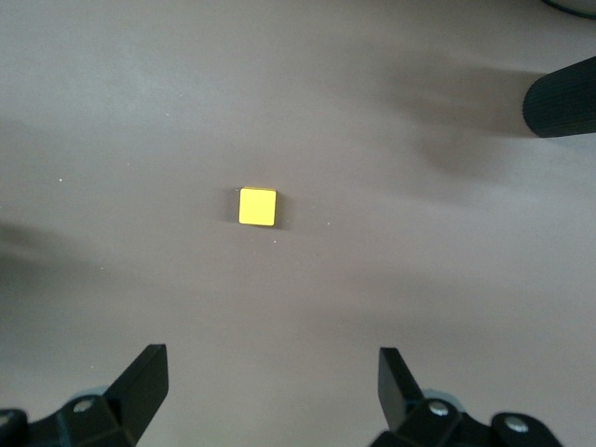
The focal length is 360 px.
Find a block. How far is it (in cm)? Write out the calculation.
Location: (258, 206)
Opposite edges: (240, 205), (276, 207)
Apparent span = sqrt((276 - 240)^2 + (207 - 205)^2) = 36 px
Real span: about 5.1 cm
Distance = focal length * real span / apparent span = 360 * 5.1 / 36 = 51.0 cm
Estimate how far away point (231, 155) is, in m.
0.548
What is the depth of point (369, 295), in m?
0.590
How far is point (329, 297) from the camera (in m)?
0.588
